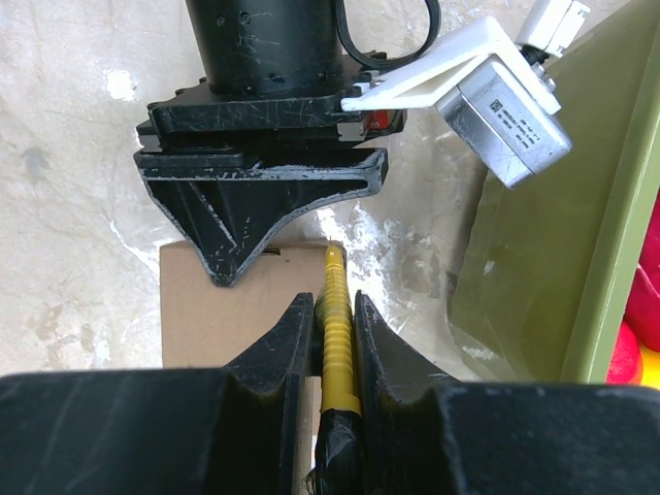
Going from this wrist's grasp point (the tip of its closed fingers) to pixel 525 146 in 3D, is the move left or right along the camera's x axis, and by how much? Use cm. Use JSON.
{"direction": "right", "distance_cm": 6.2}

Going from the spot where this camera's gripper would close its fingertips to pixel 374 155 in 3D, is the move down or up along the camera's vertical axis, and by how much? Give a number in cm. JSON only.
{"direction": "up", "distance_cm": 5.4}

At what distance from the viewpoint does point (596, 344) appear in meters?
0.133

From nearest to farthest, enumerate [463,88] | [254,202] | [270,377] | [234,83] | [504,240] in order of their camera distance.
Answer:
1. [270,377]
2. [463,88]
3. [234,83]
4. [254,202]
5. [504,240]

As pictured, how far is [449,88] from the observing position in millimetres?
127

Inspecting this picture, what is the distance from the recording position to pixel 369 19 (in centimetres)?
28.3

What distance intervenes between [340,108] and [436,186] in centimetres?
17.4

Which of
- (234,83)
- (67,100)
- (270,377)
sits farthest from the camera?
(67,100)

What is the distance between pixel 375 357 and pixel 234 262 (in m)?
0.127

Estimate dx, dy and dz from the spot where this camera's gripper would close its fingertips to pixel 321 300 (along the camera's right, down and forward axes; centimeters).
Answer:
(-0.5, -0.2, -0.7)

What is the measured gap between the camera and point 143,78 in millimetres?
266

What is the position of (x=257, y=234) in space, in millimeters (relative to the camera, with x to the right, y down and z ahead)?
(-37, -9, 187)

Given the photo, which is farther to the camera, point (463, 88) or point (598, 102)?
point (598, 102)

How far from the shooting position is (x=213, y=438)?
31 millimetres

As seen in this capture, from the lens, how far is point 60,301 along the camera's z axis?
26.8cm

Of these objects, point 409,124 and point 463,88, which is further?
point 409,124

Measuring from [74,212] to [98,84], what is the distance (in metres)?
0.086

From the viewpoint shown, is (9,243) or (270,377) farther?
(9,243)

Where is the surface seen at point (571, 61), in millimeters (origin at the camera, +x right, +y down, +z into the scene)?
(117, -97, 201)

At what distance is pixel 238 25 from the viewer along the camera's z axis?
0.137 meters

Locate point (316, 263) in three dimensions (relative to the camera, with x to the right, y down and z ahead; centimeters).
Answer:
(-1.2, 0.5, 22.7)

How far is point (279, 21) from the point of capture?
0.137 m

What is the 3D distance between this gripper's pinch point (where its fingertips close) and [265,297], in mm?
85

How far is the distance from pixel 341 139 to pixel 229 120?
43 mm

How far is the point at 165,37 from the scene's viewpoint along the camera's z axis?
26.6 cm

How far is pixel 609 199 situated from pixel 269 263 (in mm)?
159
